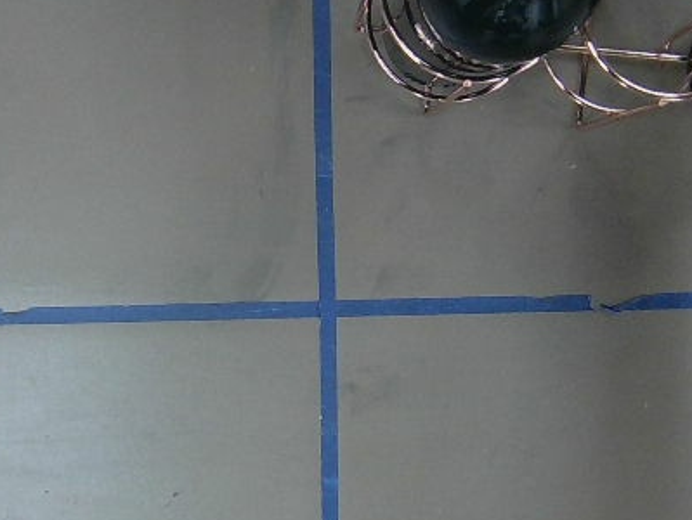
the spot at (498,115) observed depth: 46.9 cm
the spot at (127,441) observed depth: 46.4 cm
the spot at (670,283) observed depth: 47.9 cm
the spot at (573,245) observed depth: 47.5 cm
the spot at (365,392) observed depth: 47.1 cm
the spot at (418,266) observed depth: 47.0 cm
